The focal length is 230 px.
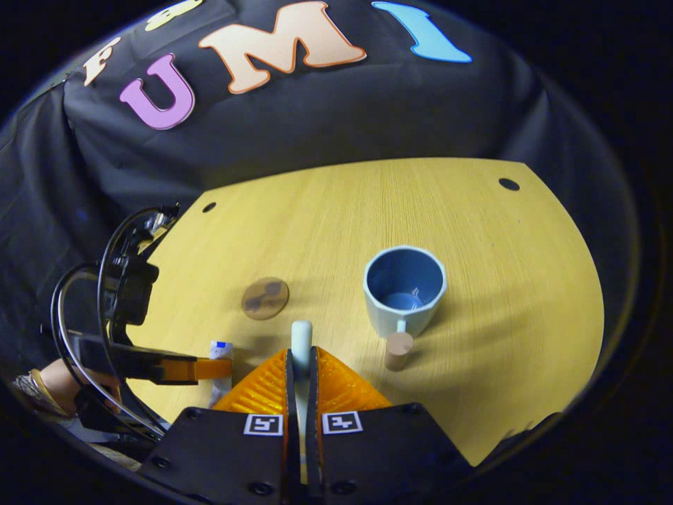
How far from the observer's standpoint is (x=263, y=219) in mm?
494

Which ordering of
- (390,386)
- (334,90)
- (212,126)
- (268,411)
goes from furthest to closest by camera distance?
1. (212,126)
2. (334,90)
3. (390,386)
4. (268,411)

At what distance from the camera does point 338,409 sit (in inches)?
2.87

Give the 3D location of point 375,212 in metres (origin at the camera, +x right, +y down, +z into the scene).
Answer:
(0.076, -0.086, 0.424)

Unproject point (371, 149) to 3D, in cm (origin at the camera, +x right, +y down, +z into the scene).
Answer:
(10.7, -31.9, 55.3)

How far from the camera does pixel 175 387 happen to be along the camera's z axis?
0.231 m

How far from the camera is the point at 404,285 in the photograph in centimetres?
26.9

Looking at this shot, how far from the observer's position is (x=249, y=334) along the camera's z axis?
0.294 meters

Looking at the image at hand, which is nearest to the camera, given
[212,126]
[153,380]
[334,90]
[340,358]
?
[153,380]

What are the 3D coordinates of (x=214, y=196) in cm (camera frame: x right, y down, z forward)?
(-41.8, -23.1, 68.1)

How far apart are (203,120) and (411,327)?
0.768m

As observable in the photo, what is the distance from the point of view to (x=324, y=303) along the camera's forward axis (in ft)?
1.016

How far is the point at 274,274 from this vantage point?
367 millimetres

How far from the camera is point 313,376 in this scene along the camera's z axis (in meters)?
0.102

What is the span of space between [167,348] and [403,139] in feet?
2.504

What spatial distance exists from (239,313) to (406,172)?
502 mm

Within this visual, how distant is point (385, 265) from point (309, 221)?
25.0cm

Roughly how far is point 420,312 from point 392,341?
0.125 ft

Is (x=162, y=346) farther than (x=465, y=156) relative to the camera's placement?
No

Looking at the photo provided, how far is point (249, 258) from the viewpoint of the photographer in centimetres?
41.0

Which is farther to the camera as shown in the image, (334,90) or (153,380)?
(334,90)

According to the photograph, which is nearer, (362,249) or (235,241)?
(362,249)

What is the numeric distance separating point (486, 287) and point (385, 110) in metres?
0.500
